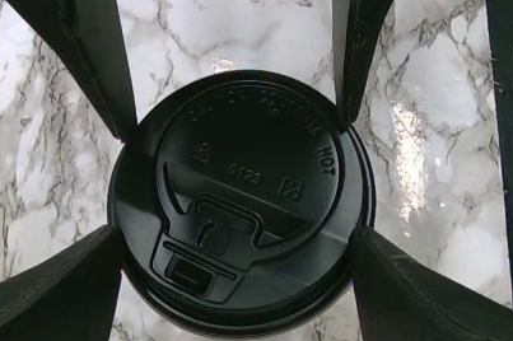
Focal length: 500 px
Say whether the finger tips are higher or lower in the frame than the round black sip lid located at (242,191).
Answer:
lower
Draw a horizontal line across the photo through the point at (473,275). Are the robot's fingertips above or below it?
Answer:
above
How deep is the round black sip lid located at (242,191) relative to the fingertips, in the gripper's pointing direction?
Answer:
13 mm
